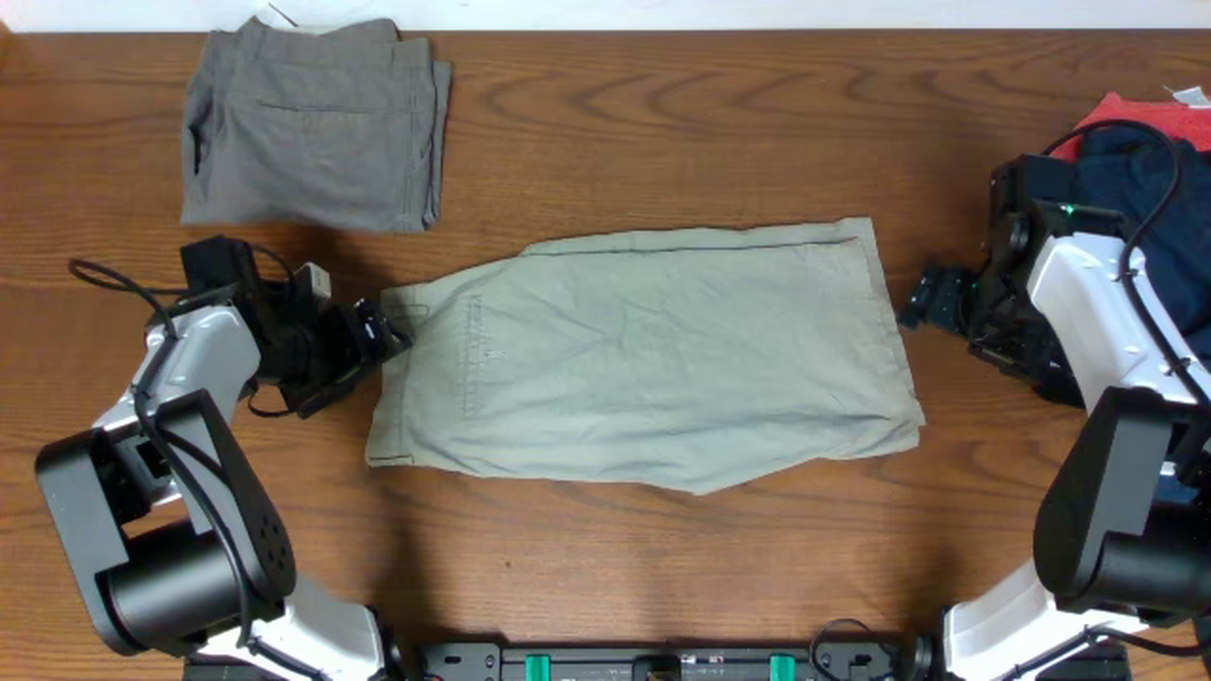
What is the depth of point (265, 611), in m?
0.492
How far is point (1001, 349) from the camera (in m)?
0.781
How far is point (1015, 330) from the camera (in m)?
0.749
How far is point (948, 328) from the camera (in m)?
0.791
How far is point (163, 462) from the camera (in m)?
0.494
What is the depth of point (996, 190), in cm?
73.4
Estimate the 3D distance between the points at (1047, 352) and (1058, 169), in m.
0.184
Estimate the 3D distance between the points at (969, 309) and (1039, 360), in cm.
9.2
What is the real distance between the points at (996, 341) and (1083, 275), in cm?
22.3
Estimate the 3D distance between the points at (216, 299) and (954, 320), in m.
0.630
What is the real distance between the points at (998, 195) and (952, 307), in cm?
11.5
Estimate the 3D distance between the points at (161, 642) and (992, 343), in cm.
69.0
